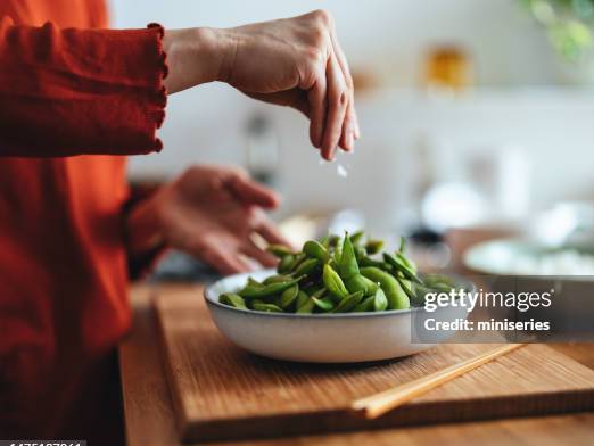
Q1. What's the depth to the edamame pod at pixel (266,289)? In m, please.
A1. Roughly 0.988 metres from the viewpoint.

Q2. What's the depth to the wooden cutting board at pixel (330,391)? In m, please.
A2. Roughly 0.906 metres from the viewpoint.

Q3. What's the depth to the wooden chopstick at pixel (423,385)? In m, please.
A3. Roughly 0.898 metres from the viewpoint.

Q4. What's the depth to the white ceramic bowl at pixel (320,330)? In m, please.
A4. Roughly 0.927 metres from the viewpoint.

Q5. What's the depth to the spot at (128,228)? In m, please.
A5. Roughly 1.321 metres from the viewpoint.

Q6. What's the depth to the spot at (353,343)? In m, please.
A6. Roughly 0.932 metres from the viewpoint.

